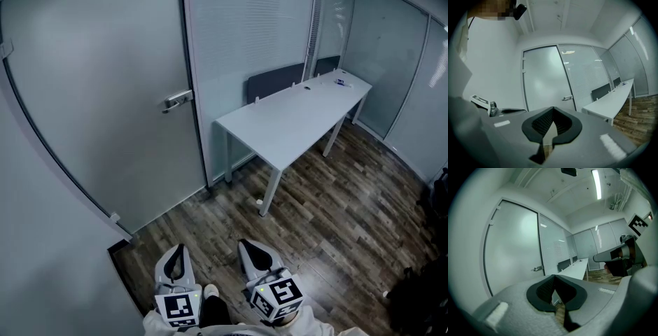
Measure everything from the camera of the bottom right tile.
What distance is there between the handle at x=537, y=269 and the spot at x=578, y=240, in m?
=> 2.68 m
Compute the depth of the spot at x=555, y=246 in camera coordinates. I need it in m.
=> 1.30 m
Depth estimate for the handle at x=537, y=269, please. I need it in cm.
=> 76 cm
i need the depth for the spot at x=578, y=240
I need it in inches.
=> 104 in
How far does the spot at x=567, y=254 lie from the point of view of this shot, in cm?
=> 171 cm
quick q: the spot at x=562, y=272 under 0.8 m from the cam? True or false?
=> false
